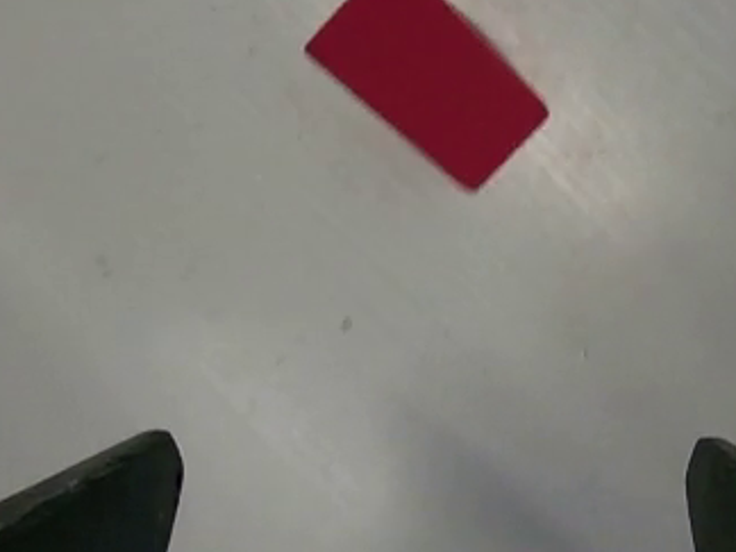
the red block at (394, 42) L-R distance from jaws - left by 0.011 m
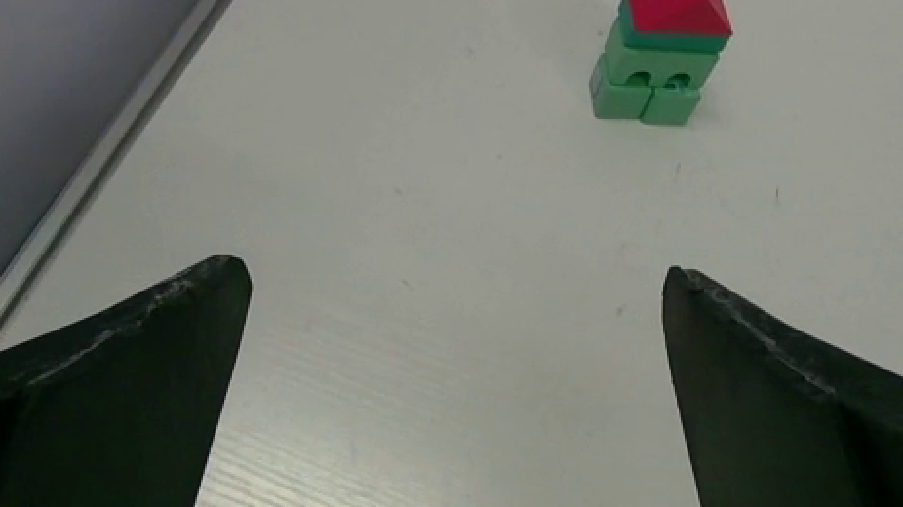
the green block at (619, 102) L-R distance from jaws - right by 0.088 m
